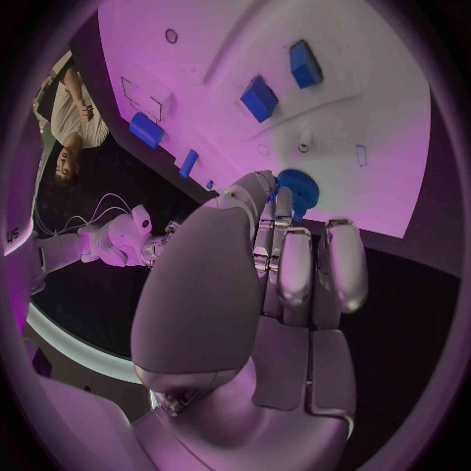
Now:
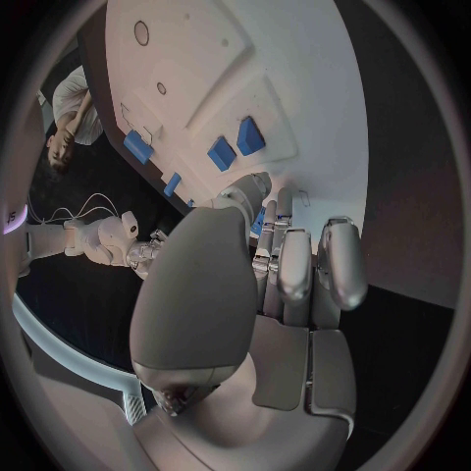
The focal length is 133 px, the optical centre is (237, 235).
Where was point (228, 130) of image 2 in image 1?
[268, 65]
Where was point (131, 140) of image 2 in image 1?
[137, 124]
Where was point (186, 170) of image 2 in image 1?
[204, 143]
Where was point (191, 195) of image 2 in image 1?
[211, 175]
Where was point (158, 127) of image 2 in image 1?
[167, 95]
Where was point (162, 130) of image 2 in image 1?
[172, 98]
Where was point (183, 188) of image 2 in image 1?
[200, 168]
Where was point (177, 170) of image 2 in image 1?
[192, 146]
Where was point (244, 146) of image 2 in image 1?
[303, 73]
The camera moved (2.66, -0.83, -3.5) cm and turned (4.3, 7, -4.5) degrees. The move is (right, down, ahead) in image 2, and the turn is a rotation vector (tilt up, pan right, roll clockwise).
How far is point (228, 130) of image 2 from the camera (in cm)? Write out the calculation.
In image 1: (268, 65)
Lens distortion: too large to triangulate
Depth by eye: about 10.1 cm
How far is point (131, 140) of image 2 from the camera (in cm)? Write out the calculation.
In image 1: (137, 124)
Lens distortion: too large to triangulate
Depth by eye: about 18.0 cm
